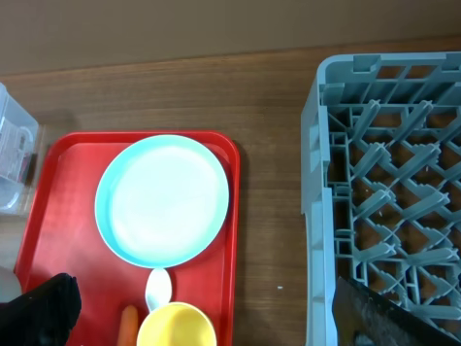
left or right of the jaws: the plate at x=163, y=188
left
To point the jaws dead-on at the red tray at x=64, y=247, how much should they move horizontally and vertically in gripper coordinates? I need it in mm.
196 left / 205 down
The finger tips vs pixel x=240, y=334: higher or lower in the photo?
Higher.
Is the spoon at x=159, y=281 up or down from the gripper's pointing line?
down
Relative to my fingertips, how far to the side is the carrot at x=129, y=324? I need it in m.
0.088 left
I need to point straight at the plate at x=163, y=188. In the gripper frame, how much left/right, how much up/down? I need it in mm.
57 left / 131 down
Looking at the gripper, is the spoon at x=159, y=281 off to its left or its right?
left
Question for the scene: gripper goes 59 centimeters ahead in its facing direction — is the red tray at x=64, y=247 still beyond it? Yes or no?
No.
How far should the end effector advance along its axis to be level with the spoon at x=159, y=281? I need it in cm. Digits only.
22.9
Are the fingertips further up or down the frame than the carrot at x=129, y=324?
Up.
